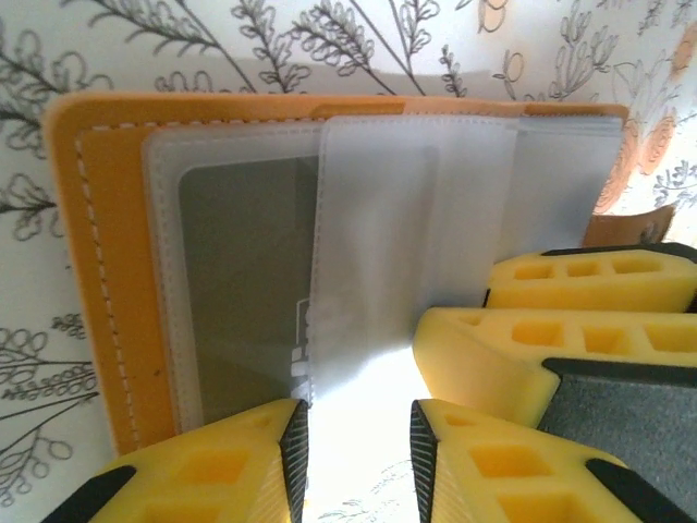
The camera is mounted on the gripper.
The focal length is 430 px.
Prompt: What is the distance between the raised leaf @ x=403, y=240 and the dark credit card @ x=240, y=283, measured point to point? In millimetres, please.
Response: About 36 mm.

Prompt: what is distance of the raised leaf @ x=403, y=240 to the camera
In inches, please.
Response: About 3.6 in.

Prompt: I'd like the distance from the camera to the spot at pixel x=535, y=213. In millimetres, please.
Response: About 124 mm.

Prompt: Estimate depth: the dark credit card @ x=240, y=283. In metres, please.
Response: About 0.074 m.

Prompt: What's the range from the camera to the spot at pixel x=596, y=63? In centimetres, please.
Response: About 13.2 cm.

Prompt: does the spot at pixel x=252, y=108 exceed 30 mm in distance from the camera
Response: Yep.

